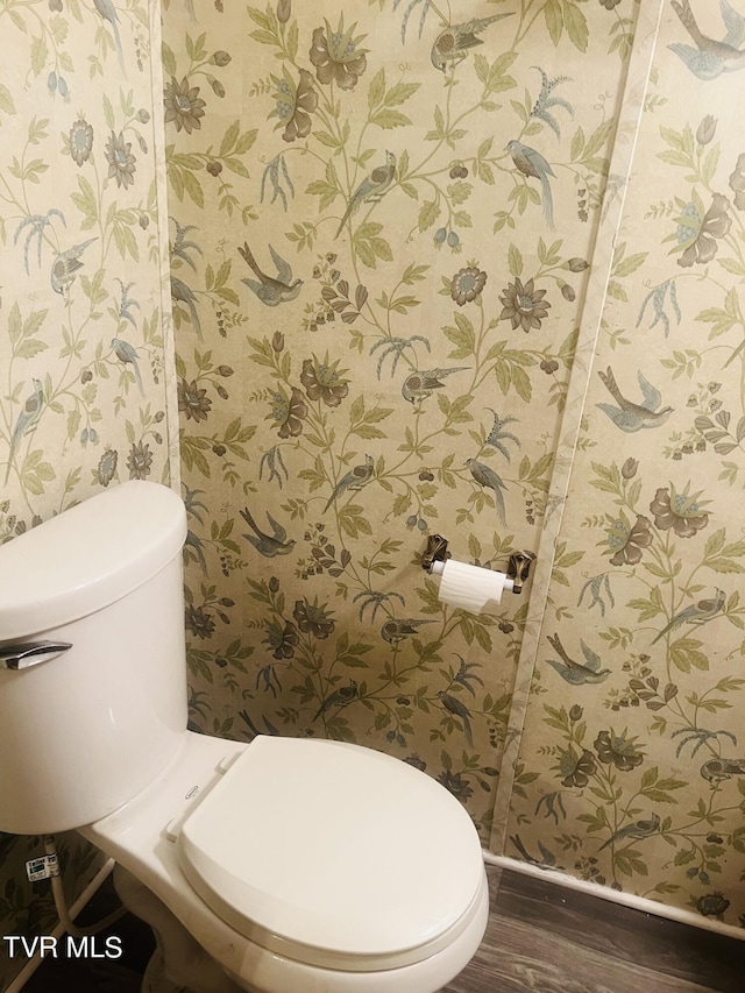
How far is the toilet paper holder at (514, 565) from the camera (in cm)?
116.1
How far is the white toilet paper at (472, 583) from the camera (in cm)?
111.8
